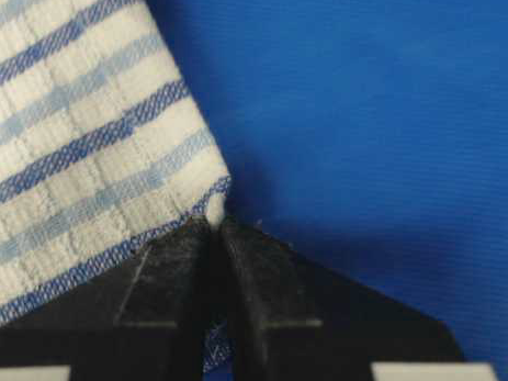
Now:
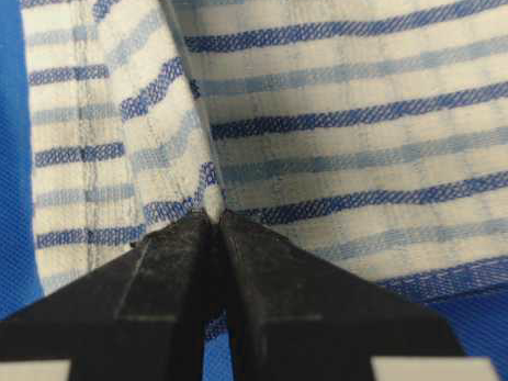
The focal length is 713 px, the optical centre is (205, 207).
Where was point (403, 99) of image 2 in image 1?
out of view
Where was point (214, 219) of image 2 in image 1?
moved
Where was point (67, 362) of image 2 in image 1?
on the gripper
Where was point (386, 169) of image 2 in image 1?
out of view
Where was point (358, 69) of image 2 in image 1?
out of view
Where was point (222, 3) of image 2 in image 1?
out of view
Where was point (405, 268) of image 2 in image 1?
out of view
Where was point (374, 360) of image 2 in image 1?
on the gripper
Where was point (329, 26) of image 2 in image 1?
out of view
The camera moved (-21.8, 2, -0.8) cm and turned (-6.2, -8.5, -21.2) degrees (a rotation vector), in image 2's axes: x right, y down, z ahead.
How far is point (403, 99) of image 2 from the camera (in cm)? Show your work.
Match in image 1: out of view, so can't triangulate
Depth by eye: about 20.6 cm
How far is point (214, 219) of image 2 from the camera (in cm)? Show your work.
Match in image 1: it moved, so can't triangulate
Depth by eye: about 15.1 cm
